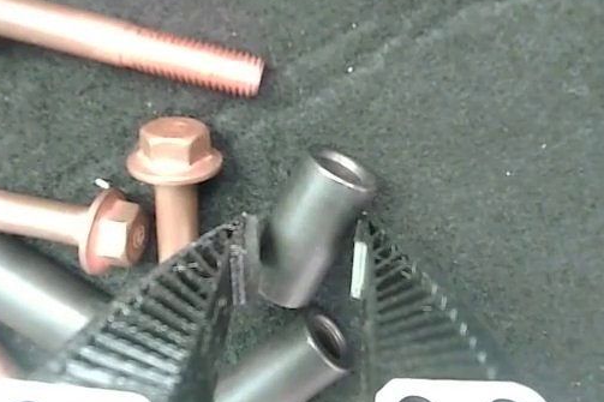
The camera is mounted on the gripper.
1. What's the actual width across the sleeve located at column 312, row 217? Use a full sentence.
The real width of the sleeve located at column 312, row 217 is roughly 0.7 in.
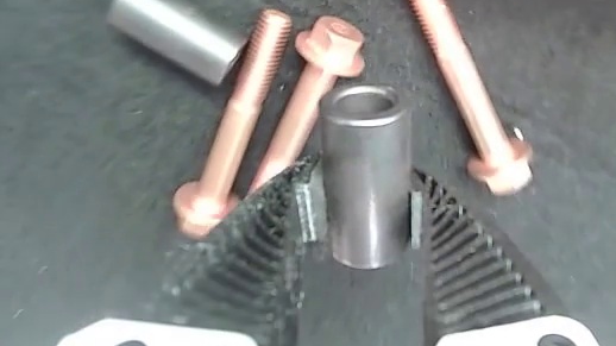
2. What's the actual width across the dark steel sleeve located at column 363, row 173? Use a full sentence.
The real width of the dark steel sleeve located at column 363, row 173 is roughly 0.8 in.
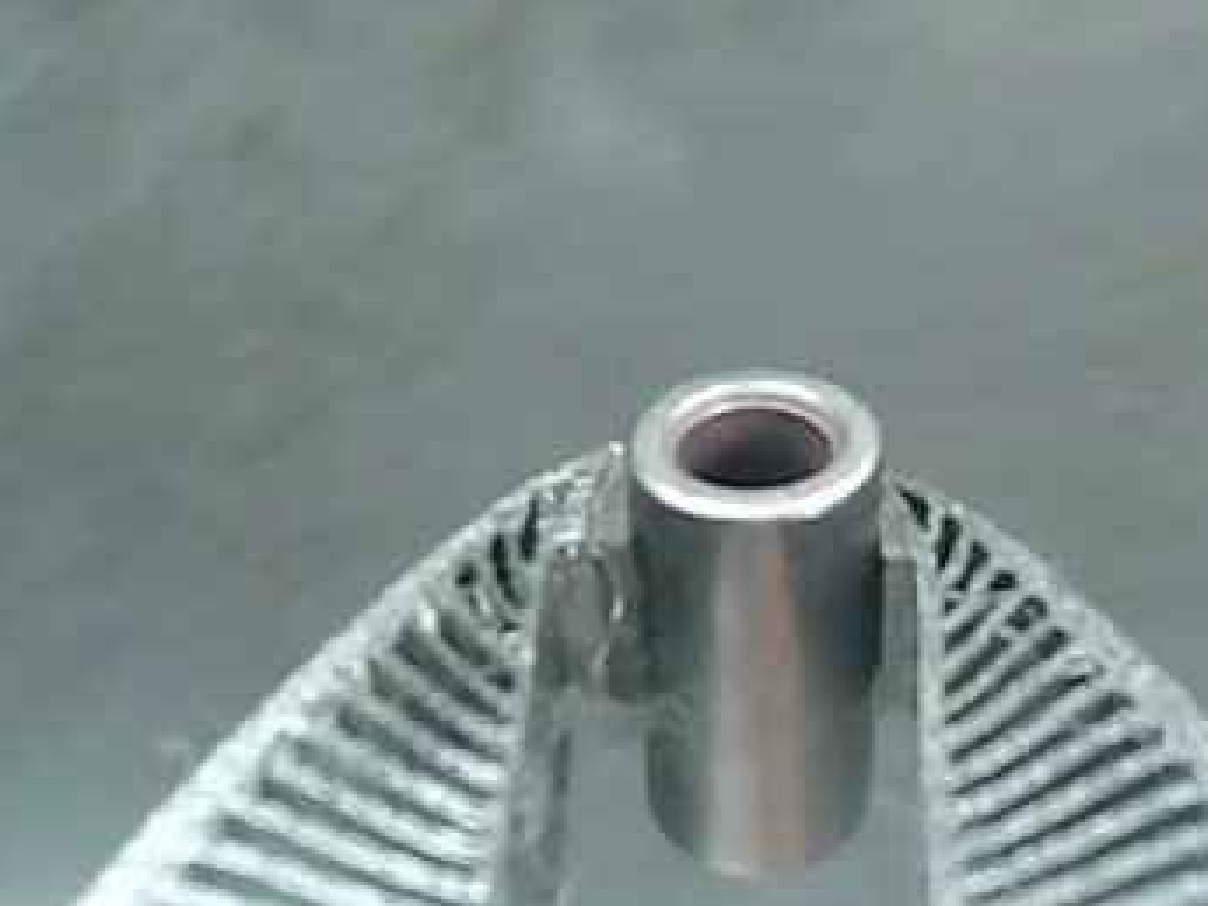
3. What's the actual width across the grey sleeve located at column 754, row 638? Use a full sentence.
The real width of the grey sleeve located at column 754, row 638 is roughly 0.8 in.
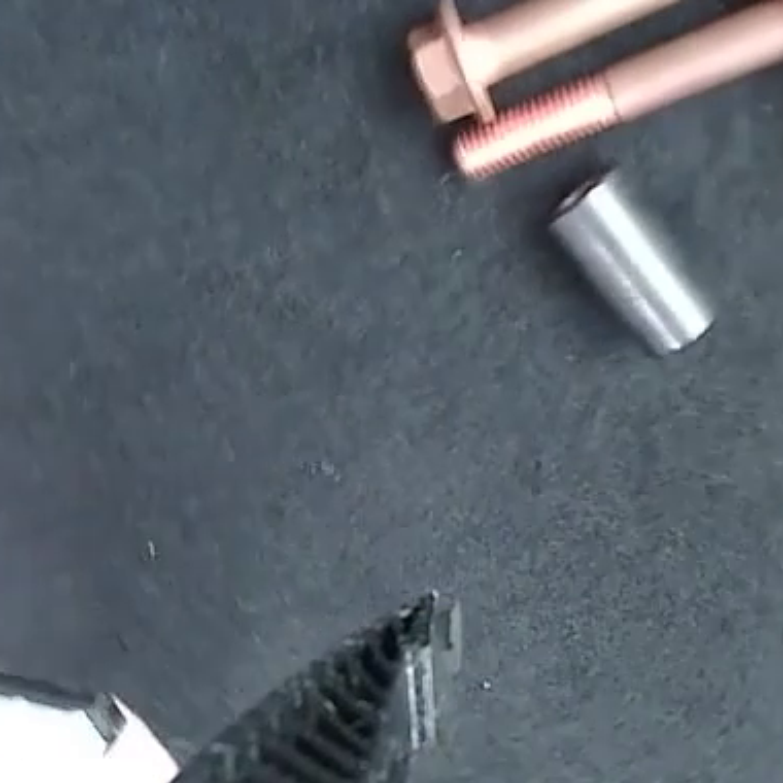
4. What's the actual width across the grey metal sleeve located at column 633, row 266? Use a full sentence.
The real width of the grey metal sleeve located at column 633, row 266 is roughly 0.7 in.
